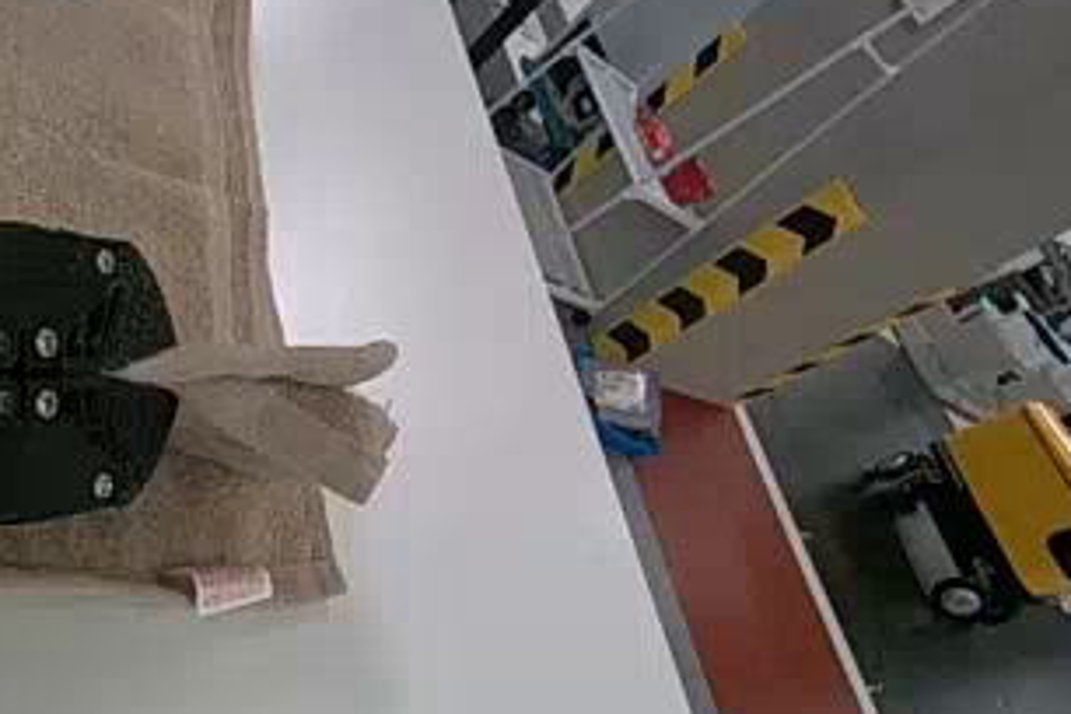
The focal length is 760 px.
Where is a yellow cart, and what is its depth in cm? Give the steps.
Position in the image: (1020, 533)
Edge pixels: (975, 429), (1043, 597)
Apparent size = √((1043 − 975)² + (597 − 429)²) = 181 px
Actual size ≈ 71.2 cm
Depth = focal length × actual size / apparent size = 760 × 71.2 / 181 = 299.0 cm
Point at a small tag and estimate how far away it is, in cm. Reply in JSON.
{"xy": [225, 589], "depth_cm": 24.5}
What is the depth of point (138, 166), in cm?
31.4
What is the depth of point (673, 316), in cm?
216.0
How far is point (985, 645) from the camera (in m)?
3.530
